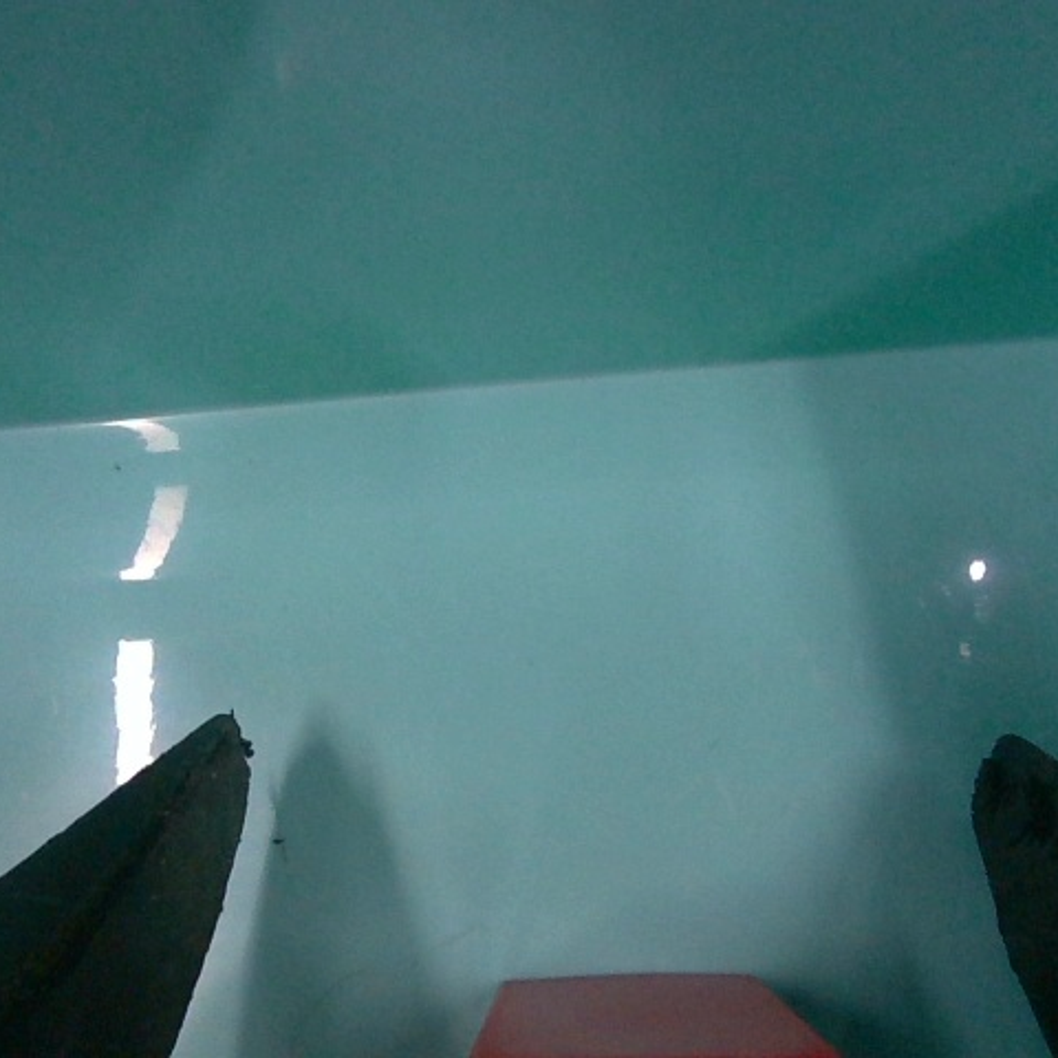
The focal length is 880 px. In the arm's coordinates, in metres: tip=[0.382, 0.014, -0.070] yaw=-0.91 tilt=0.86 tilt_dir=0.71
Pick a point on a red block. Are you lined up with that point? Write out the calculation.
Red block: at (739, 1003)
Spot straight below the gripper: (605, 757)
Offset right in the picture ≈ 0.015 m
Offset up in the picture ≈ -0.027 m
Picture right, in the arm's axes = (cos(yaw), sin(yaw)) = (cos(-0.91), sin(-0.91)) = (0.614, -0.790)
Picture up, in the arm's axes = (-sin(yaw), cos(yaw)) = (0.790, 0.614)
Move = offset right × picture right + offset up × picture up = 0.015 × (0.614, -0.790) + (-0.027) × (0.790, 0.614) = (-0.012, -0.028) m
Goal = tip + move = (0.382, 0.014) + (-0.012, -0.028) = (0.370, -0.014) m
Distance to move = √((-0.012)² + (-0.028)²) = 0.030 m
Lined up (within 0.02 m)? 0.030 ≥ 0.02, so no
